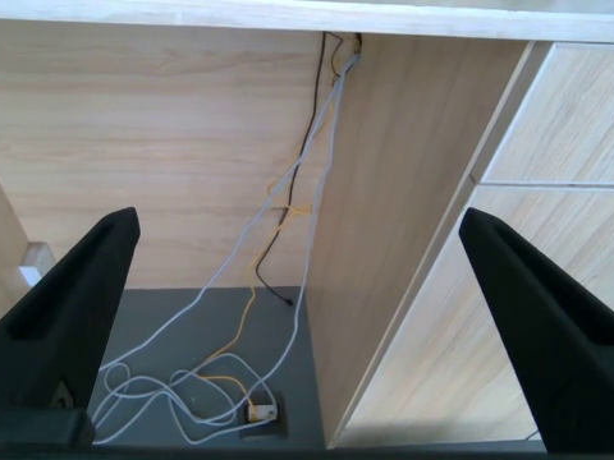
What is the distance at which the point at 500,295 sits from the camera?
0.373ft

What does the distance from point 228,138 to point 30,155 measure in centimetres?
42.3

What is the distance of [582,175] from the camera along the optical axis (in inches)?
15.79

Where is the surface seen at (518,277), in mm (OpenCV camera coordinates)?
(49, 11, 105)

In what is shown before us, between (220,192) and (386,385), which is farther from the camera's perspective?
(220,192)

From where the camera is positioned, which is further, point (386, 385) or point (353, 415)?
point (353, 415)

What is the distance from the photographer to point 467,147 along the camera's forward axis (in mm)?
406

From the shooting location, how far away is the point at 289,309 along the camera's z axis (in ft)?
3.98

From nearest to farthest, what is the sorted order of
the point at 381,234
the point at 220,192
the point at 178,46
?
1. the point at 381,234
2. the point at 178,46
3. the point at 220,192

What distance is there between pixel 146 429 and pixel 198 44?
2.800 ft

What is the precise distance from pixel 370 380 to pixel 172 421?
564 mm

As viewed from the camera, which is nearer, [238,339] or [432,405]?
[432,405]

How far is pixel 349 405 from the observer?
0.81 meters

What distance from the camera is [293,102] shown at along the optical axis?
0.86 metres

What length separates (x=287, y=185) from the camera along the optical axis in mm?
998

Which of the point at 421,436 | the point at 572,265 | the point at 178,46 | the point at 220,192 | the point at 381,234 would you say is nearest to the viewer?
the point at 572,265

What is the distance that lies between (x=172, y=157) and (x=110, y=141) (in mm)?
129

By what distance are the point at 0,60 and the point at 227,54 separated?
0.41 meters

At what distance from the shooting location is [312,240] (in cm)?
113.1

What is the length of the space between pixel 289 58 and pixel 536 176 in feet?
1.76

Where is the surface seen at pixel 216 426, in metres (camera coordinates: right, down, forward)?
(-0.215, 0.470, 1.005)

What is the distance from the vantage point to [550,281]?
0.11 meters

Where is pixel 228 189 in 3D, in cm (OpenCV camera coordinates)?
(-18.4, -9.1, 99.7)
